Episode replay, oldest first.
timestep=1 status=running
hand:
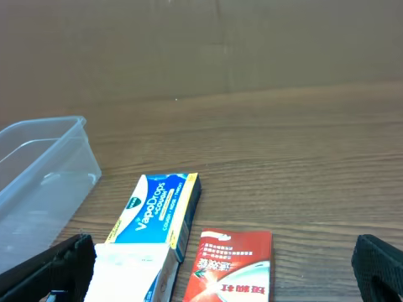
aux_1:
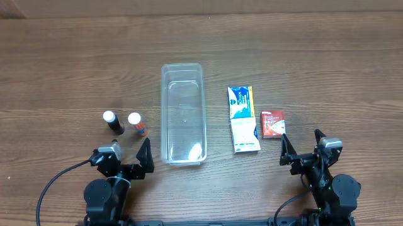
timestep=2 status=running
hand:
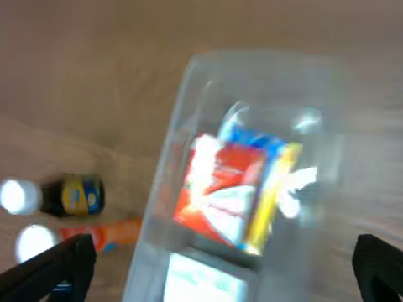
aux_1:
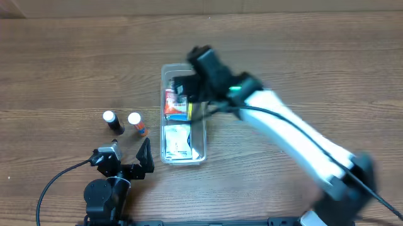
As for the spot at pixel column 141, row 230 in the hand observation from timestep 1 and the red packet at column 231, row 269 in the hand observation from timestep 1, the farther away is the spot at pixel column 141, row 230 in the hand observation from timestep 1.
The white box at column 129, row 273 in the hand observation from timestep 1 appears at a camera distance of 9.8 in.
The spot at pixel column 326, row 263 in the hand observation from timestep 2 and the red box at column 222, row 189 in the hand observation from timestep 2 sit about 5.0 in from each other.
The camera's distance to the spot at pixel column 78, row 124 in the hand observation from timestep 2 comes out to 16.8 in.
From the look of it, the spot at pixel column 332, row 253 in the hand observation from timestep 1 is 10.2 in from the camera.
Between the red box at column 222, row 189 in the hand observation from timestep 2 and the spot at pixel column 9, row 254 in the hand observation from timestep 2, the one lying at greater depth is the spot at pixel column 9, row 254 in the hand observation from timestep 2.
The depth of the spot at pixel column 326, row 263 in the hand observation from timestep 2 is 10.3 in.
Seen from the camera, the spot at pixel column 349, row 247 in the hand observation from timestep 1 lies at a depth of 10.2 in.
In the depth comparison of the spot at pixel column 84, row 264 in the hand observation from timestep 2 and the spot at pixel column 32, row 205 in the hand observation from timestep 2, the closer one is the spot at pixel column 84, row 264 in the hand observation from timestep 2.
